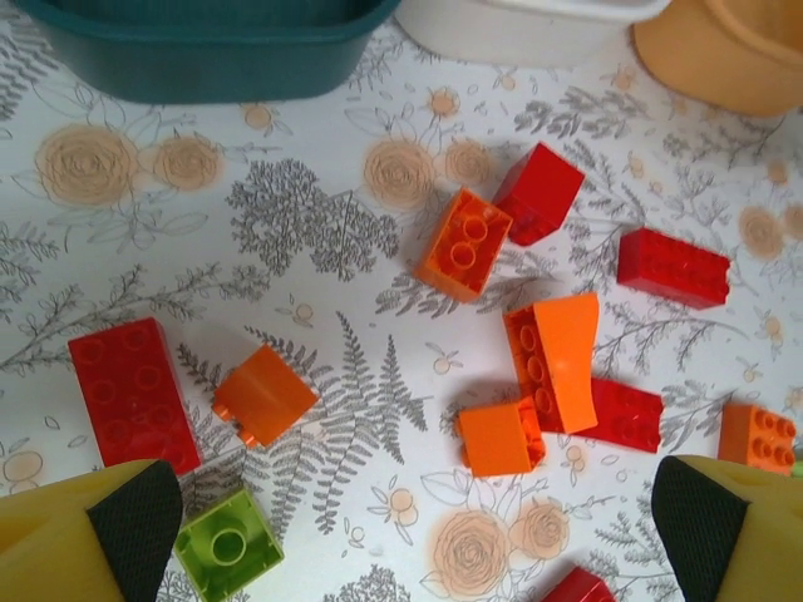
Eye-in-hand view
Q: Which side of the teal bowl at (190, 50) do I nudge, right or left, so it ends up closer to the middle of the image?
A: Left
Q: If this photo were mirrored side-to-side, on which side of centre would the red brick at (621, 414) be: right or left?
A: Left
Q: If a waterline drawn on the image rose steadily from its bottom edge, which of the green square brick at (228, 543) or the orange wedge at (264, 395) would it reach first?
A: The green square brick
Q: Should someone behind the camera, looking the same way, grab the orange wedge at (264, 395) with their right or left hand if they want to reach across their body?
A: Right
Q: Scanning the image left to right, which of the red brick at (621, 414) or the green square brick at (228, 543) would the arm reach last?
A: The red brick
